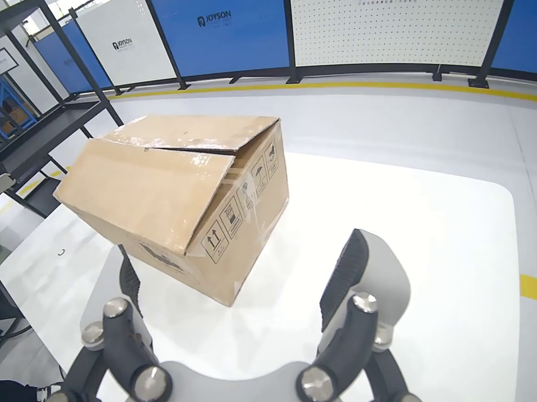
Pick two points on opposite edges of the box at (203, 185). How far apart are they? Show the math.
Actual span ~ 34.1 cm
Opposite edges: (108, 134), (274, 224)
Span in the image = sqrt((274 - 108)**2 + (224 - 134)**2) = 189 px
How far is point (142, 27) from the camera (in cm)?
243.8
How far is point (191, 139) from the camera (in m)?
0.315
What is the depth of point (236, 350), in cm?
30.1
